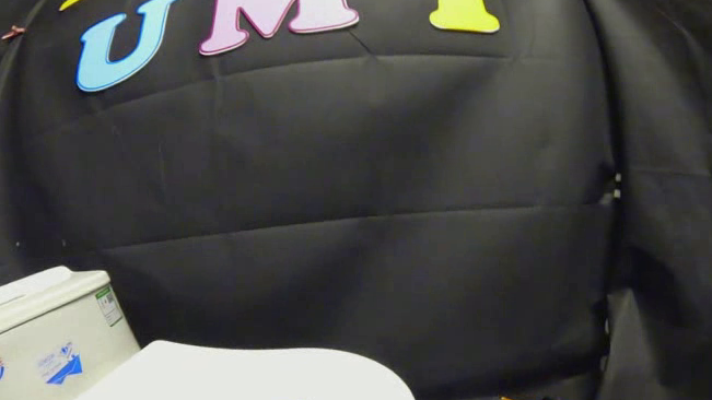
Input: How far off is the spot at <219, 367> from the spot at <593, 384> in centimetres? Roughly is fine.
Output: 95 cm
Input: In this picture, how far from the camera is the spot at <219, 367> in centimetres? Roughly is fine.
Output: 39 cm
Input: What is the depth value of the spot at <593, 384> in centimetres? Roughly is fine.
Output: 70 cm
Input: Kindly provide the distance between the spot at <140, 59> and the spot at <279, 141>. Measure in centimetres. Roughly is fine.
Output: 46 cm
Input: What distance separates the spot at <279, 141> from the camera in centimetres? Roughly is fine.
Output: 71 cm
